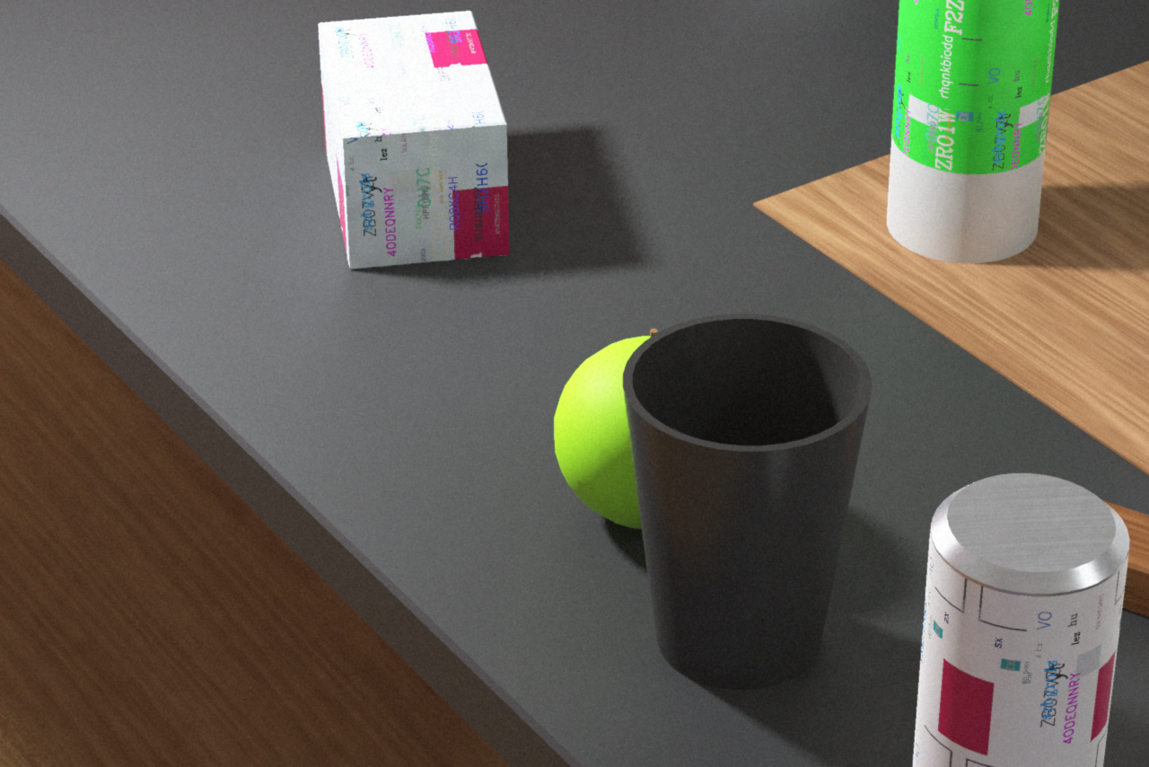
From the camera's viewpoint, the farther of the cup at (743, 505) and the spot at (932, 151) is the spot at (932, 151).
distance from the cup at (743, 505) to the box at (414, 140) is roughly 295 mm
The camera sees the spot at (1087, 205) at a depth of 1201 mm.
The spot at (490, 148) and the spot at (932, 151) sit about 170 mm from each other.
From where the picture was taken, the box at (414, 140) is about 1137 mm away.
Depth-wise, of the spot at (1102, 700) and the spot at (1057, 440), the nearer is the spot at (1102, 700).
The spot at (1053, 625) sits 784 mm from the camera.
